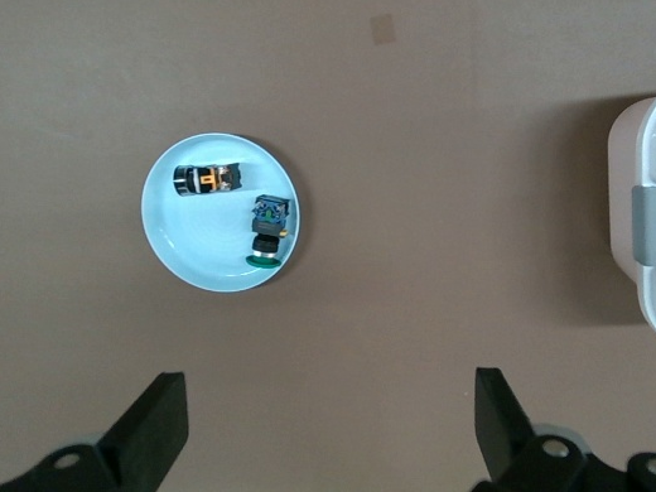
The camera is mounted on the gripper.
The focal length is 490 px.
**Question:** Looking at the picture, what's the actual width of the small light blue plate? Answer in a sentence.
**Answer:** The true width of the small light blue plate is 18.5 cm.

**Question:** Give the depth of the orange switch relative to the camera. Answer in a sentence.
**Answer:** The distance from the camera to the orange switch comes out to 53.0 cm.

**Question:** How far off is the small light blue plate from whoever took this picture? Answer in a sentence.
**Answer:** As far as I can tell, the small light blue plate is 58.0 cm from the camera.

